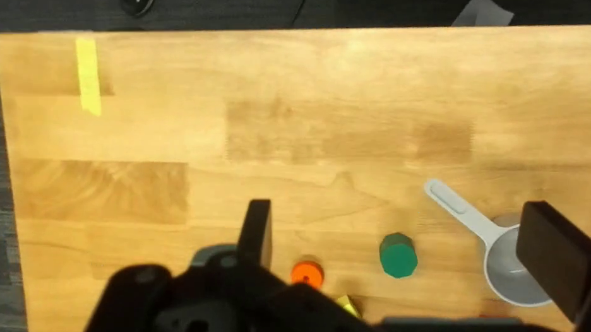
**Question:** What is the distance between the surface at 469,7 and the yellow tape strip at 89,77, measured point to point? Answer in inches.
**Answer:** 35.9 in

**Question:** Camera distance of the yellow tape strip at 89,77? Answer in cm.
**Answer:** Depth: 53.8 cm.

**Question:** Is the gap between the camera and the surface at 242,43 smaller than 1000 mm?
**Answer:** Yes

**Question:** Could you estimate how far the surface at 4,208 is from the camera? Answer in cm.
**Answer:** Its depth is about 146.9 cm.

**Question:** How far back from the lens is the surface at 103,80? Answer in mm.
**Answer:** The surface at 103,80 sits about 536 mm away.

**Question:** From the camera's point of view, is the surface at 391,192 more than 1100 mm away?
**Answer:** No

